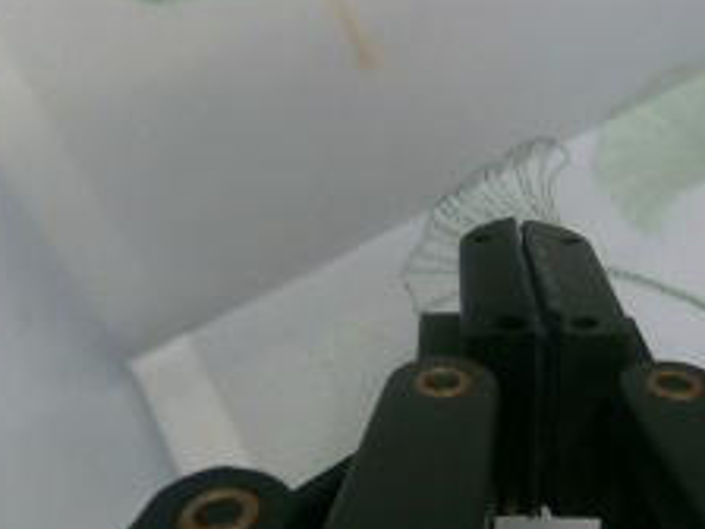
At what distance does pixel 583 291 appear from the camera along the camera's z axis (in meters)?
0.088

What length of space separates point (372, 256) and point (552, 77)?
58 millimetres

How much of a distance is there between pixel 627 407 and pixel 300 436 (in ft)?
0.204

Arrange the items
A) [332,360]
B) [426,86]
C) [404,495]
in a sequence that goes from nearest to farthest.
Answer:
1. [404,495]
2. [332,360]
3. [426,86]

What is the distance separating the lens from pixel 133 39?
6.14 inches

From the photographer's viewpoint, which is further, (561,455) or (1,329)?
(1,329)

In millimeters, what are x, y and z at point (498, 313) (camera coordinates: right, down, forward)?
(19, 6, 86)

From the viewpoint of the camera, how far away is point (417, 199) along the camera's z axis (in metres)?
0.135

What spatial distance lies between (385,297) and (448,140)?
37 mm

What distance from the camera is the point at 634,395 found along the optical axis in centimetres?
7.1

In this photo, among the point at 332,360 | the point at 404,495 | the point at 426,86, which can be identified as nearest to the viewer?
the point at 404,495

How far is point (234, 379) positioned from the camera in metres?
0.122

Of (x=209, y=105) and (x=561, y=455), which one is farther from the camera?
(x=209, y=105)

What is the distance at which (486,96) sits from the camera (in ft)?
0.473

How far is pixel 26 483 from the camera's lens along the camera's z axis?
119 millimetres

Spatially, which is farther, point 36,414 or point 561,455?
point 36,414

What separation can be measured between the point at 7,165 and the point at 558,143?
0.356 feet

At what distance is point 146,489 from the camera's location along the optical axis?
4.56 inches

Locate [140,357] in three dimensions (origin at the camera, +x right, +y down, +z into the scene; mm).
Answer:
(-36, 16, 126)

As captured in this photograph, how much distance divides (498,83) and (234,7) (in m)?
0.061

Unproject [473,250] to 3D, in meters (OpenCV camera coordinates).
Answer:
(0.019, -0.002, 0.104)

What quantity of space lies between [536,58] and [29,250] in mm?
109

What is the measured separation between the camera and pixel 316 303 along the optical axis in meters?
0.127
